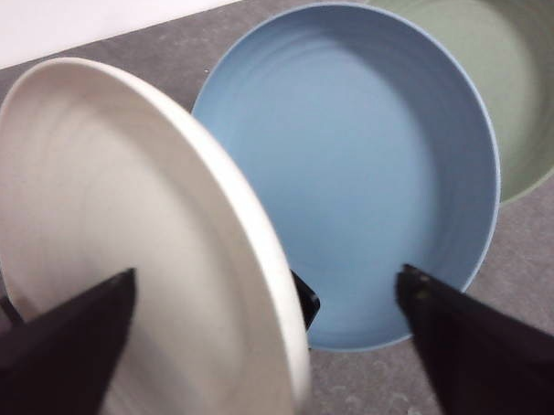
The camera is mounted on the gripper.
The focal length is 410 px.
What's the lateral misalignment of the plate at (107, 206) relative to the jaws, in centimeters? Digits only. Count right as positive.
-7.4

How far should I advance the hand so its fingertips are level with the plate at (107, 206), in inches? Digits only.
2.5

